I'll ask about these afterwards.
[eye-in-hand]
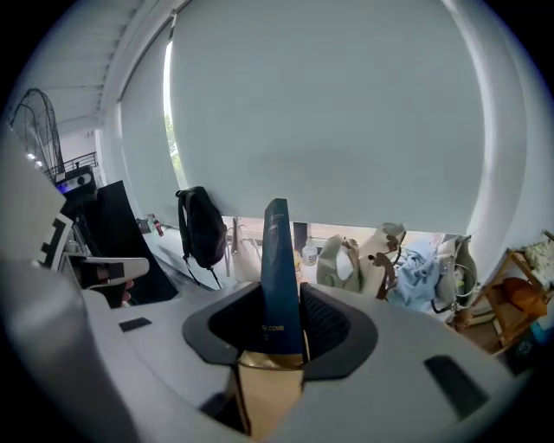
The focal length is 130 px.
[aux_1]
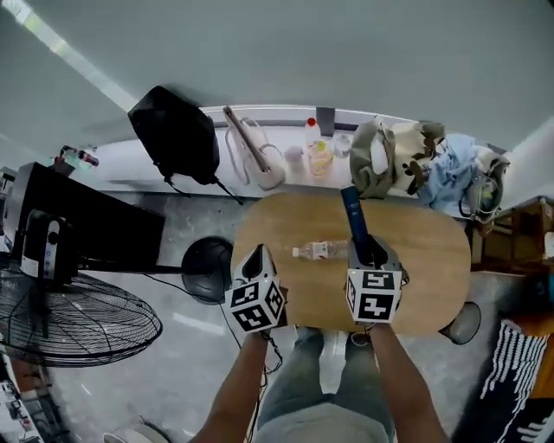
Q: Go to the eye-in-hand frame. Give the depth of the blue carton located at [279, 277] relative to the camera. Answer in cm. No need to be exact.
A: The distance between the camera and the blue carton located at [279, 277] comes out to 10 centimeters.
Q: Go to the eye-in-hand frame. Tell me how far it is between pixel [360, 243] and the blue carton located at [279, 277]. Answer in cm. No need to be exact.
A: Measured point to point, pixel [360, 243] and the blue carton located at [279, 277] are 55 centimeters apart.
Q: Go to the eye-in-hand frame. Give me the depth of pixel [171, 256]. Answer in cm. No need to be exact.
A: From where the picture was taken, pixel [171, 256] is about 98 centimeters away.
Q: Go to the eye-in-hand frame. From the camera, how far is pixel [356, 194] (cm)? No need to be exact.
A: The distance from the camera to pixel [356, 194] is 47 centimeters.
